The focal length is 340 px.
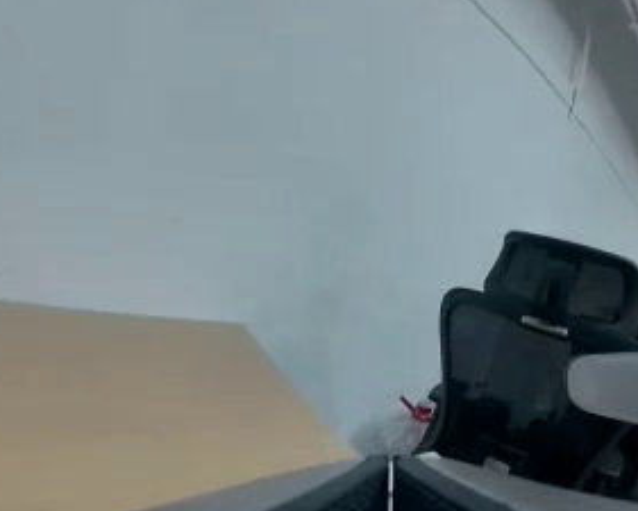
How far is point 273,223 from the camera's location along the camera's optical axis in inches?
37.60

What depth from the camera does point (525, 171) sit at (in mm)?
1431

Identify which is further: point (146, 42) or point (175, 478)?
point (146, 42)

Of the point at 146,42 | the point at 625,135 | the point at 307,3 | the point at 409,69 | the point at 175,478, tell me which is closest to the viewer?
the point at 175,478

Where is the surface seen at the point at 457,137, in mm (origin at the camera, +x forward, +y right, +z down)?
(1202, 505, -461)

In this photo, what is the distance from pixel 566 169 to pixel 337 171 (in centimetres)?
147.7

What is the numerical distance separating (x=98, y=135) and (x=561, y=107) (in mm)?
2013

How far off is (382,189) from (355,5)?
1.899 feet

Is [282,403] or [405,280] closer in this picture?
[282,403]

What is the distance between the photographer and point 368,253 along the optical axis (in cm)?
111.0

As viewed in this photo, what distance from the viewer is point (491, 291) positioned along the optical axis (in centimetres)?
66.4

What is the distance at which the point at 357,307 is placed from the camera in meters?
1.124

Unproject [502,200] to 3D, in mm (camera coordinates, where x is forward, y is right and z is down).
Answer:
(1382, 807, -262)

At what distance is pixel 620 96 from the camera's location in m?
1.869

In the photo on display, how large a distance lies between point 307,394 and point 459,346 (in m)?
0.567

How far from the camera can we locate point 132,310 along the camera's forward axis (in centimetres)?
82.4

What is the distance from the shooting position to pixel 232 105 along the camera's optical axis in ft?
2.800

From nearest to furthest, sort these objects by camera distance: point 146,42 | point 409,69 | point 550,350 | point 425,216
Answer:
1. point 550,350
2. point 146,42
3. point 409,69
4. point 425,216

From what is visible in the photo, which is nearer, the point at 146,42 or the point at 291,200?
the point at 146,42

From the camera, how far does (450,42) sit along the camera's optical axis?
3.644 feet

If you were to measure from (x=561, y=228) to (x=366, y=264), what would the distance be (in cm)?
138.1

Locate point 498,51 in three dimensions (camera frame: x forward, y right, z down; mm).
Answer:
(1224, 709, -894)

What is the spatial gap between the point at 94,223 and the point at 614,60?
309.2 centimetres
